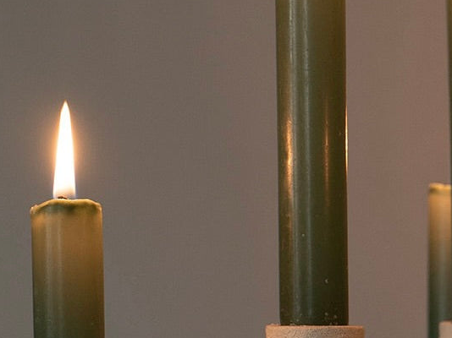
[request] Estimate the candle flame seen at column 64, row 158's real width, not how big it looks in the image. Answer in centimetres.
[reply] 0.6
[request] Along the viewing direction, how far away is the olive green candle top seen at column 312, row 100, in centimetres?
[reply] 61.7
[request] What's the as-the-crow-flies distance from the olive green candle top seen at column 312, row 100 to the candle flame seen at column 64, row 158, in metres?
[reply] 0.077
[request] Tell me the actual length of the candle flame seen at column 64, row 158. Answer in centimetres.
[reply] 2.8
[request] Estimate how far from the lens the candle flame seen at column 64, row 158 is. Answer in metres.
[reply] 0.641
